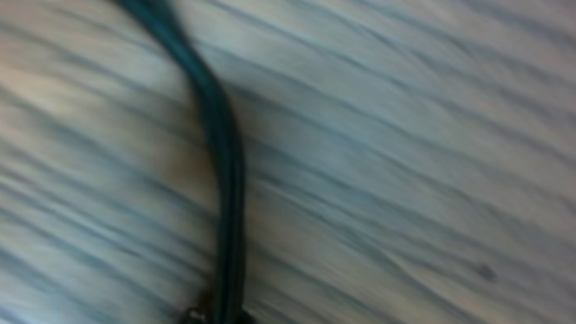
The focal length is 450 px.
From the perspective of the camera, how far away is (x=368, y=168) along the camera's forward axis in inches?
4.03

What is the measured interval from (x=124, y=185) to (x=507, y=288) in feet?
0.290

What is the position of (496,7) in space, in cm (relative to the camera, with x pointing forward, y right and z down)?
(10.7, 4.5, -3.4)

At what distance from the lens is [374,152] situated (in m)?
0.103

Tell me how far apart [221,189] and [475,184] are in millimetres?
56

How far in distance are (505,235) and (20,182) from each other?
0.108 metres

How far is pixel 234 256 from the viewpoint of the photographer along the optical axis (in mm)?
97

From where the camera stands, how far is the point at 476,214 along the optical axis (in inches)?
4.19

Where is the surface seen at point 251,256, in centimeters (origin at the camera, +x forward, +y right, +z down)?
(9.8, -0.8, 2.1)

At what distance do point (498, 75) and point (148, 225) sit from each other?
0.084 meters

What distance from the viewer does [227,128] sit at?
0.097 meters

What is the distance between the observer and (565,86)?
109mm

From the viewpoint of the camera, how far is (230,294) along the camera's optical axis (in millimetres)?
97

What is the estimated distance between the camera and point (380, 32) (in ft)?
0.337

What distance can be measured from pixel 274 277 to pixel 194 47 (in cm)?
5.3

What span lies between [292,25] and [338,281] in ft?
0.187

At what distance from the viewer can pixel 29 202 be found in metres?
0.091

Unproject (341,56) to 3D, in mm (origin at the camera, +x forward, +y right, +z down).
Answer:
(101, 11, -23)
